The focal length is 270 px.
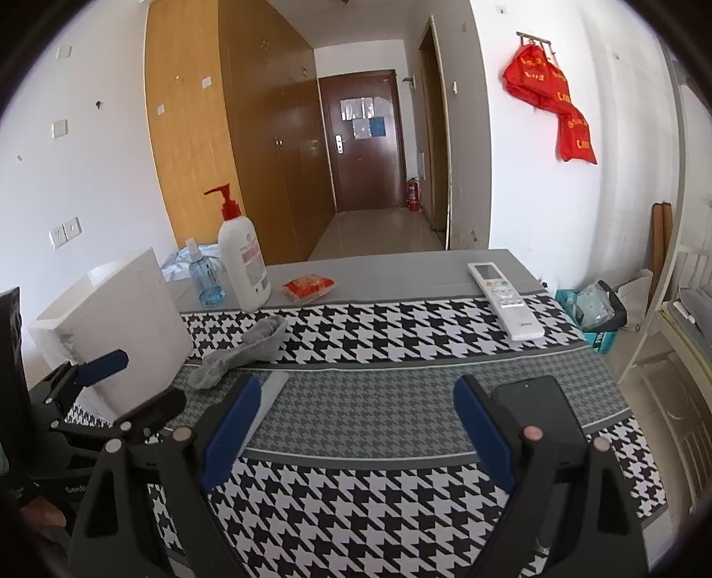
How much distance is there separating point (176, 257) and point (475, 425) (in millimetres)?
1807

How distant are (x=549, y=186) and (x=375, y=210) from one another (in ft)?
9.343

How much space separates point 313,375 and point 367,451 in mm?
108

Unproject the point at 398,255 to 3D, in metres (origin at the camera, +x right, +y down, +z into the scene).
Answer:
(0.080, -0.089, 0.510)

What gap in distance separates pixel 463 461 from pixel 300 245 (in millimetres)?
2245

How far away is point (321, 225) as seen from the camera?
9.680 ft

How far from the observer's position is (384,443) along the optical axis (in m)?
0.208

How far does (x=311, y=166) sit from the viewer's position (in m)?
2.577

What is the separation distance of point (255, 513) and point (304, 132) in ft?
9.605

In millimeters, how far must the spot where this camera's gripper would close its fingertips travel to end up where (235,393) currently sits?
60

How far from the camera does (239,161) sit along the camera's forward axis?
1.238m

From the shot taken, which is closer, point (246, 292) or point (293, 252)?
point (246, 292)

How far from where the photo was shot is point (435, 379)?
0.259m

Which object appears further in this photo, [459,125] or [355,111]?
[355,111]

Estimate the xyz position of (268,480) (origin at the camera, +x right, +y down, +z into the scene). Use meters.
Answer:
(-0.073, 0.148, 0.183)

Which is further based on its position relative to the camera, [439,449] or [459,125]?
[459,125]

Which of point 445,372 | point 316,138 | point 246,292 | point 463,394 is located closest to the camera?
point 463,394

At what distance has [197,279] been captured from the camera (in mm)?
418

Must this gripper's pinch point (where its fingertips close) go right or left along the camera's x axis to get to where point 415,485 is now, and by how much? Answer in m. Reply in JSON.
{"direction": "right", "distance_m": 0.044}

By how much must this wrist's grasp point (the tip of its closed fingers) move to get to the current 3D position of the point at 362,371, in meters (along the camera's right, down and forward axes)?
(0.005, 0.035, 0.152)

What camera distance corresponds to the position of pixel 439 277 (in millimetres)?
427

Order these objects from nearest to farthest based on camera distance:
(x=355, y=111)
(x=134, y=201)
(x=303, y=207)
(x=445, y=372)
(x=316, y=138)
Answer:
(x=445, y=372)
(x=134, y=201)
(x=303, y=207)
(x=316, y=138)
(x=355, y=111)

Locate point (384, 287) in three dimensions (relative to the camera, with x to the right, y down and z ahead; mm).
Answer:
(43, -23, 419)

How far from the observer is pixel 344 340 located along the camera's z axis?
1.074 feet

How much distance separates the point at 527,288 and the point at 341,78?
377.9 cm

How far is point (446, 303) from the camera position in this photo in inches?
14.40

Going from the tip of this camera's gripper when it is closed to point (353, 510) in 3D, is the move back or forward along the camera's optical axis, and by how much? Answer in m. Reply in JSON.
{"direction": "forward", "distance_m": 0.030}
